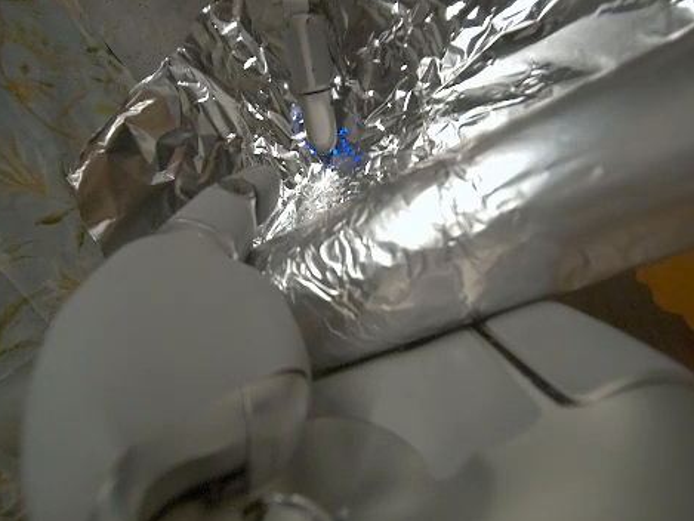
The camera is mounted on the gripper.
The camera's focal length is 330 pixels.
The depth at point (55, 159) is 0.501 m.
Out of point (76, 48) and point (5, 141), the one further from the camera is point (76, 48).
The distance from the camera to point (0, 55) is 0.496 m.
As far as I can tell, point (107, 27) is 0.823 m from the camera.
